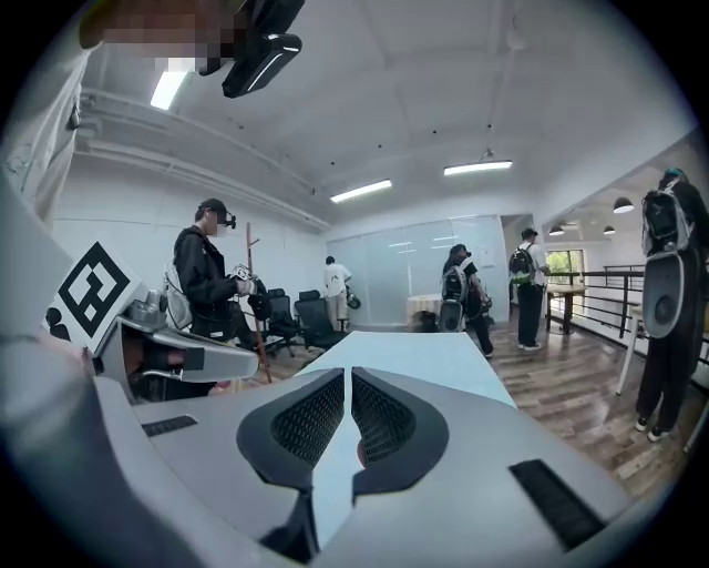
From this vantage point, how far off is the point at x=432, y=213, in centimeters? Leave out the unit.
341.9
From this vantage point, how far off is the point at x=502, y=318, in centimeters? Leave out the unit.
282.6
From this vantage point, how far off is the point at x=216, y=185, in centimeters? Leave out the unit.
179.3
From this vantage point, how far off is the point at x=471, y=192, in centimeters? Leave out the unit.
300.7
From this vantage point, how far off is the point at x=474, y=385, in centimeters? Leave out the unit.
44.2
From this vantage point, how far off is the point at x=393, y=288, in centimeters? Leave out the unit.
380.5
